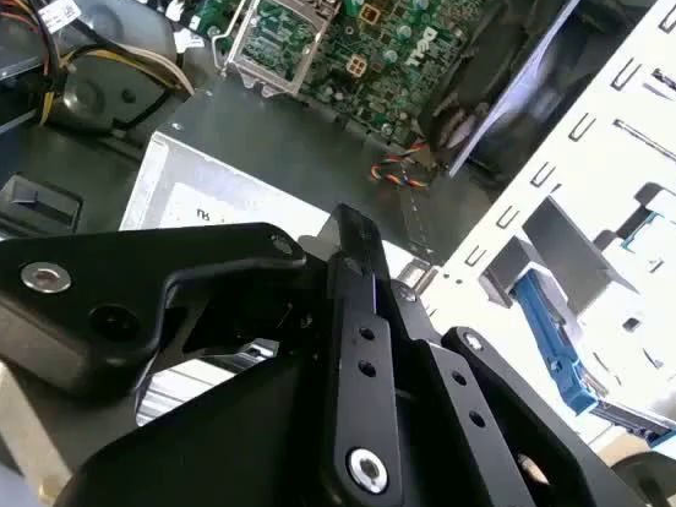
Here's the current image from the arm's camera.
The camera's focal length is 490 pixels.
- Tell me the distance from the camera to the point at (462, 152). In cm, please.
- That's 20.5 centimeters.
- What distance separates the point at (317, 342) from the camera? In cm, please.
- It's roughly 9.7 centimeters from the lens.
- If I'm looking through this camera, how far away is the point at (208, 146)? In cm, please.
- Somewhere near 21.4 centimeters.
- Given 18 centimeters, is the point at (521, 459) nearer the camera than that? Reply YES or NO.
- YES
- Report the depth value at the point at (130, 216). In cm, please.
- Depth: 22.2 centimeters.
